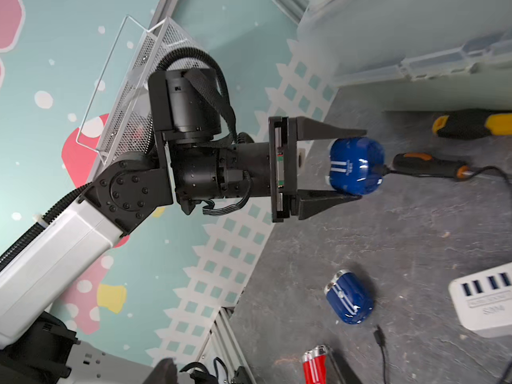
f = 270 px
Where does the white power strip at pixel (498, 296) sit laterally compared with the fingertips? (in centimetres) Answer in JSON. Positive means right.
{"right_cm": 22.9}
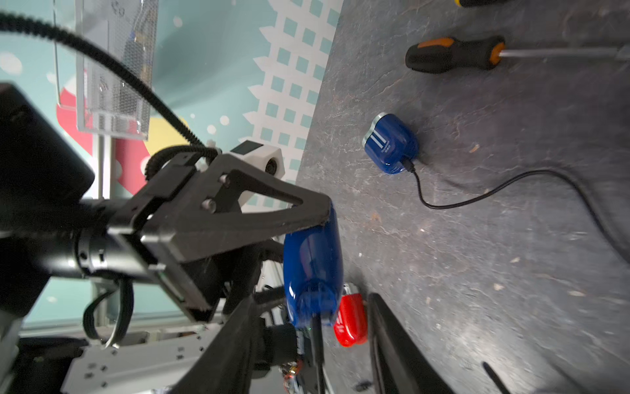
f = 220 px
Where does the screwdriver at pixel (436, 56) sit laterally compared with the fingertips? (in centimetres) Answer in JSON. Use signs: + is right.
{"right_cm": 12.7}
